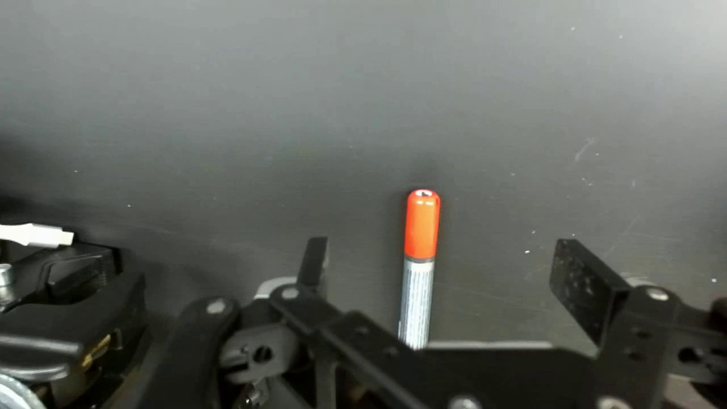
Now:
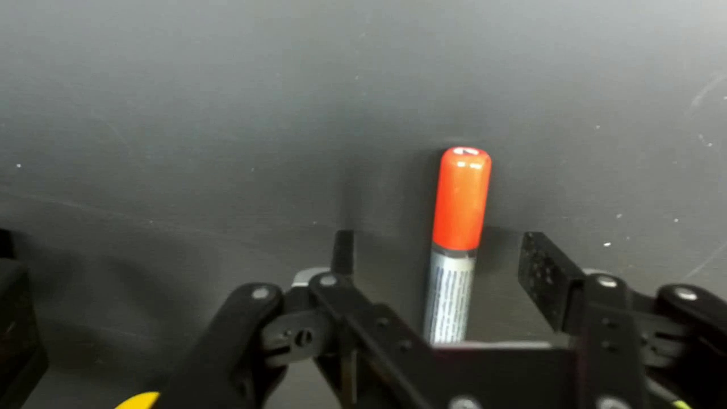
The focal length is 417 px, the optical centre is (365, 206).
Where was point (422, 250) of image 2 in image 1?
[397, 258]
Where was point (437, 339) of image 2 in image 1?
[409, 319]
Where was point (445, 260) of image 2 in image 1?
[412, 264]
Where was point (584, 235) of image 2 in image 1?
[510, 246]
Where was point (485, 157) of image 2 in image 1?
[435, 197]
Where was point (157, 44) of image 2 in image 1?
[220, 129]
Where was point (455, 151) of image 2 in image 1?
[417, 193]
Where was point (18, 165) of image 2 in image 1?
[128, 205]
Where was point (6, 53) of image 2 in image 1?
[124, 136]
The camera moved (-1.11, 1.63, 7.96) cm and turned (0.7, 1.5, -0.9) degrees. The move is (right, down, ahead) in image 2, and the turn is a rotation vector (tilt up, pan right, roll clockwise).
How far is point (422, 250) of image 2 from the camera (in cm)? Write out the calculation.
Match in image 1: (397, 258)
Lens distortion: small
With the camera's turn undone = (397, 258) rotated by (-0.7, -1.5, 0.9) degrees = (385, 264)
Shift in x = 385 - 422 = -37 px
Pixels from centre = 385 - 365 = 20 px
Depth = (focal length * move right - pixels from centre * move ahead) / shift = (417 * (-1.11) - 20 * 7.96) / (-37) = (-462.87 - 159.2) / (-37) = -622.07 / (-37) = 16.8 cm
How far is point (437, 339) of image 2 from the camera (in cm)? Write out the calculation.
Match in image 1: (409, 319)
Lens distortion: small
With the camera's turn undone = (409, 319) rotated by (-0.7, -1.5, 0.9) degrees = (396, 325)
Shift in x = 396 - 437 = -41 px
Pixels from centre = 396 - 365 = 31 px
Depth = (focal length * move right - pixels from centre * move ahead) / shift = (417 * (-1.11) - 31 * 7.96) / (-41) = (-462.87 - 246.76) / (-41) = -709.63 / (-41) = 17.3 cm
